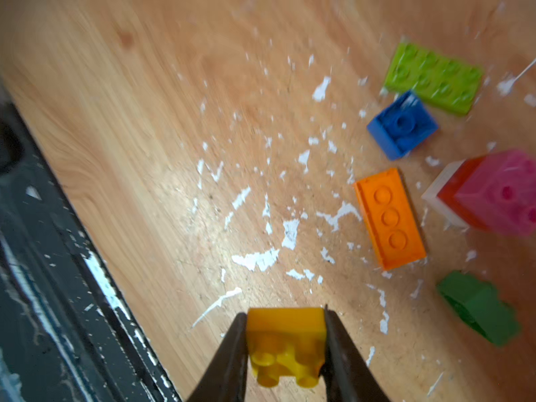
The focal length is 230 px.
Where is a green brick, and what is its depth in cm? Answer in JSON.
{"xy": [444, 80], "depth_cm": 16.4}
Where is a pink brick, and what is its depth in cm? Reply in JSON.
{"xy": [511, 193], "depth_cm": 11.5}
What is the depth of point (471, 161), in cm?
14.6
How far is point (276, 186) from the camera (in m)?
0.183
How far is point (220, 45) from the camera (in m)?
0.189
